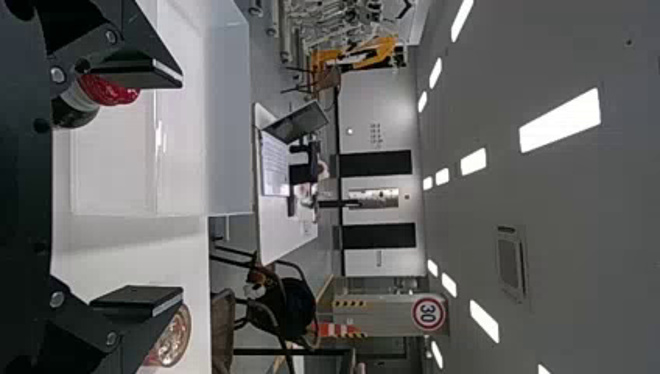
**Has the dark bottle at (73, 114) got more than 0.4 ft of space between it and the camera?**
Yes

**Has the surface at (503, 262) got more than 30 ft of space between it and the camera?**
No

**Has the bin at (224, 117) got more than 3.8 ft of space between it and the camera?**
No

